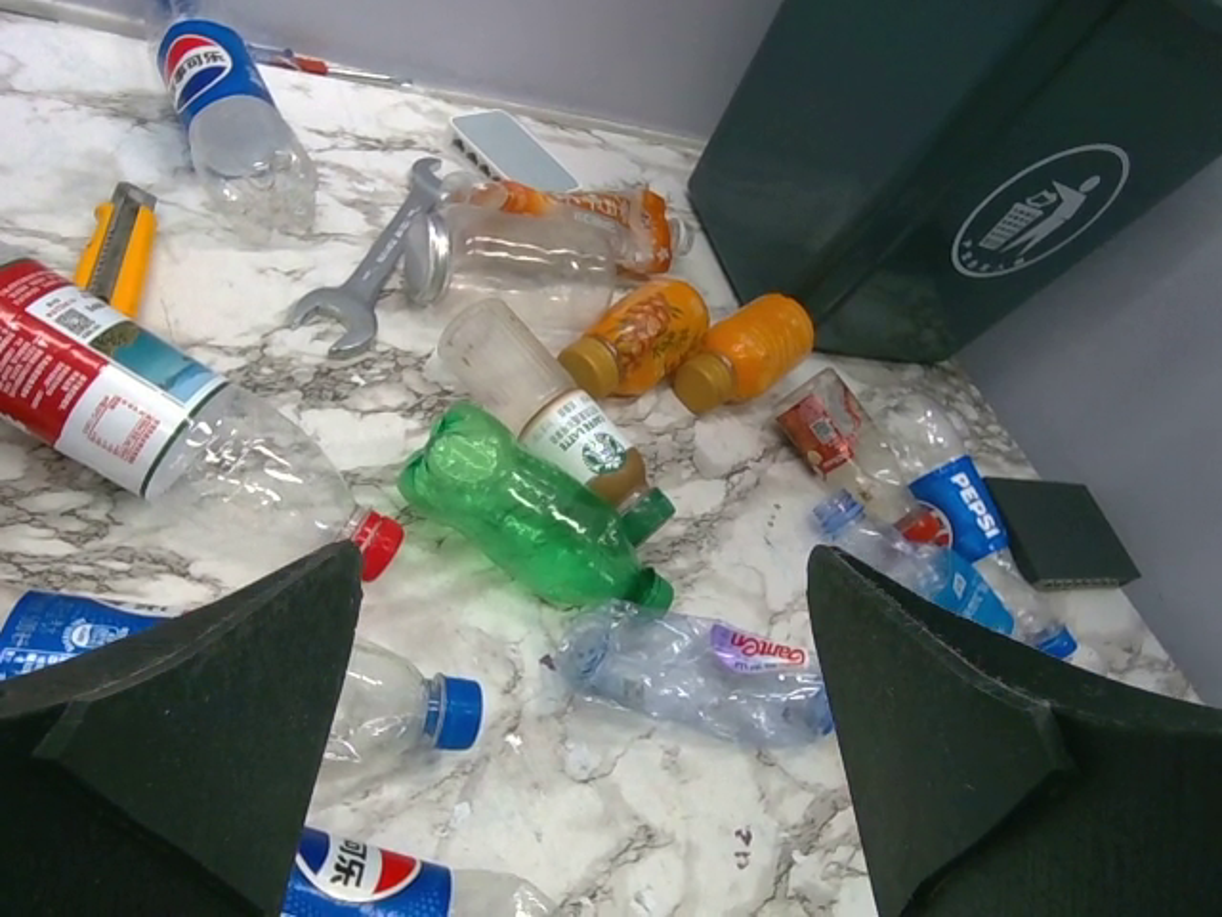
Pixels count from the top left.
After turning the printed photo 180 degrees, which side of the blue-capped bottle near [252, 163] is the green bottle near [545, 530] on, left or right?
left
After turning the picture upside down, would the blue cap near [464, 696] end up nearer the top edge than the green bottle near [545, 530]?
yes
From the camera's view, is the claim 'the blue-capped bottle near [252, 163] is not left of the green bottle near [545, 530]' mistaken?
yes
